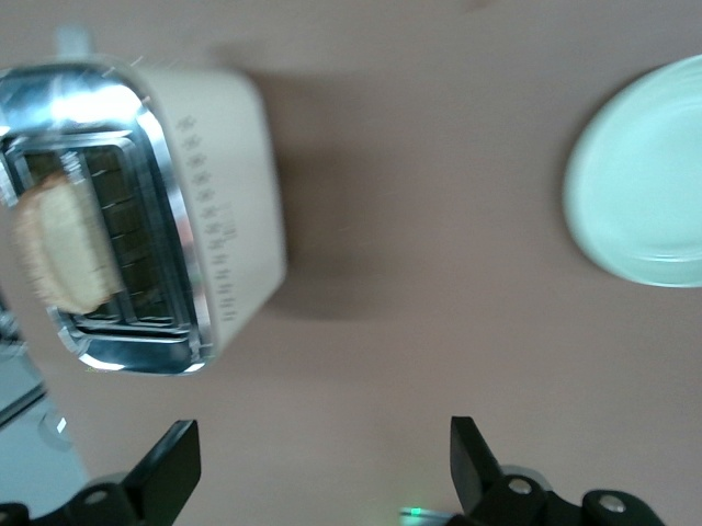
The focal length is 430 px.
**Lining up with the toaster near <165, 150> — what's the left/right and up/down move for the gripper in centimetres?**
11.7 left, then 13.0 up

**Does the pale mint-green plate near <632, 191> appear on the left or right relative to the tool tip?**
right

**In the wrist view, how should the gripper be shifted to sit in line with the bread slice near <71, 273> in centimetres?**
19.6 left, then 4.5 up

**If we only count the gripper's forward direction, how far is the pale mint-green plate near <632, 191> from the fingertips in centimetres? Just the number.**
23.3

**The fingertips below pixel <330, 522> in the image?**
no

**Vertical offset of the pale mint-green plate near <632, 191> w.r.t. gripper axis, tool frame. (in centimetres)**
11.2 up

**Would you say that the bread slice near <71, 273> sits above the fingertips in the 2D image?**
yes

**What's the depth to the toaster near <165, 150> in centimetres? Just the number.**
28.5

